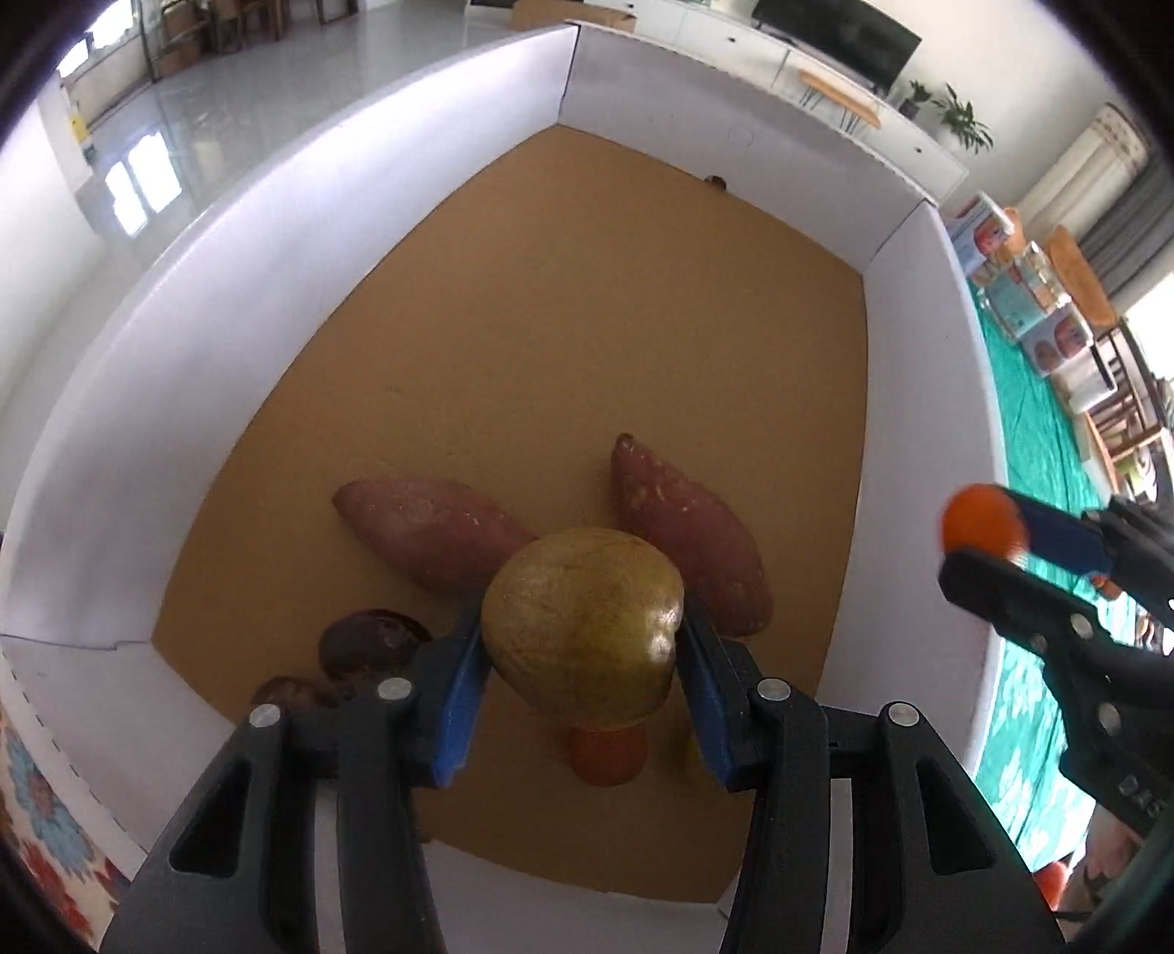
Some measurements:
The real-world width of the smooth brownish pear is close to 43 mm.
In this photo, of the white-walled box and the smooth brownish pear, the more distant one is the white-walled box.
